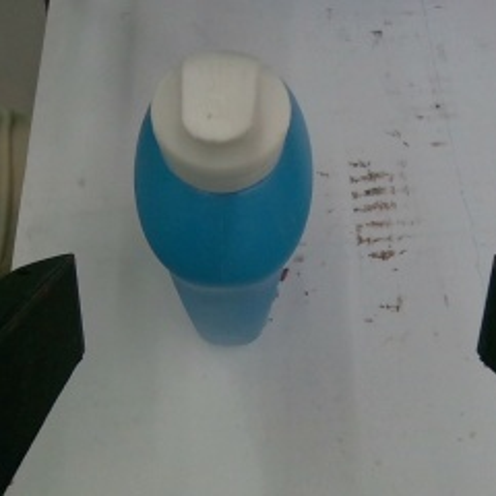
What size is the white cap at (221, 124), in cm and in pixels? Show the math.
Actual span ~ 3.1 cm
Edge pixels: (221, 52), (221, 191)
Apparent span = 191 - 52 = 139 px
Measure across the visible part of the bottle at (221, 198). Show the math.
Actual span ~ 5.0 cm
Edge pixels: (137, 198), (311, 198)
Apparent span = 311 - 137 = 174 px
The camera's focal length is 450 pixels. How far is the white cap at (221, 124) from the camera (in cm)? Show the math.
Depth = focal length * actual span / apparent span = 450 * 3.1 / 139 = 10.0 cm
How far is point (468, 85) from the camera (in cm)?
33.6
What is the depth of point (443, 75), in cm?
33.9
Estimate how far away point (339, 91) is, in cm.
33.3
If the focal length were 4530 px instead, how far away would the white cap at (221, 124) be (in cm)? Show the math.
Depth = focal length * actual span / apparent span = 4530 * 3.1 / 139 = 101.0 cm
